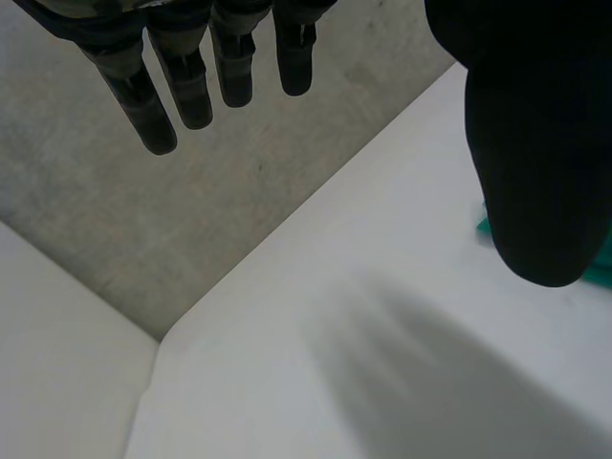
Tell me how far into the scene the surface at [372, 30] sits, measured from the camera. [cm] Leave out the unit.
65.0
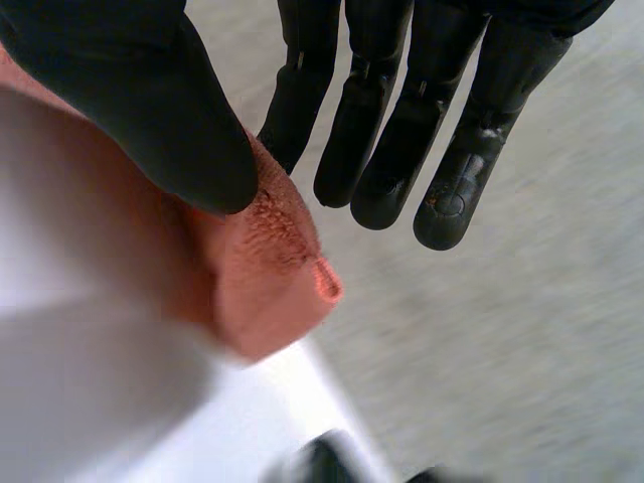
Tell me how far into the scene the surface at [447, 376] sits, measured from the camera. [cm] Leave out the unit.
54.7
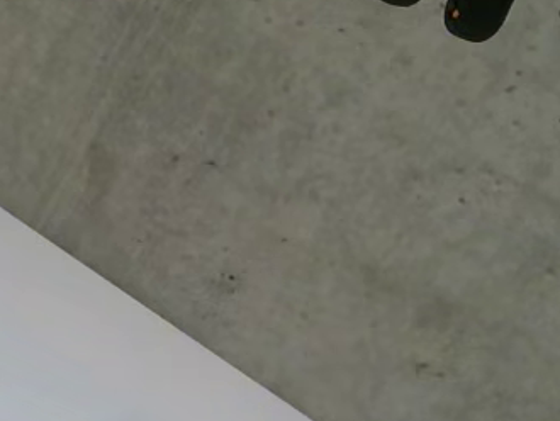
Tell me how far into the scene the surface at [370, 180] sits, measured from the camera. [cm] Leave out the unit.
65.4
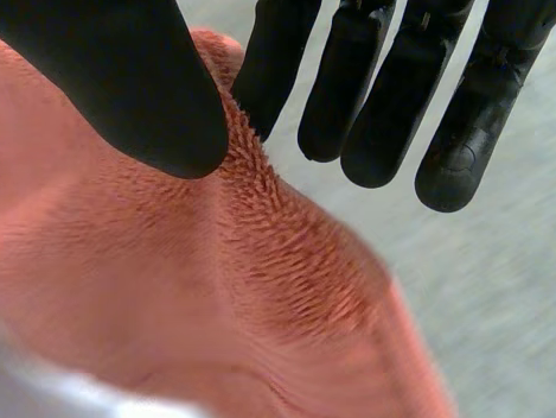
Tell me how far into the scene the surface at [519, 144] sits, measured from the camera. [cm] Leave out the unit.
54.8
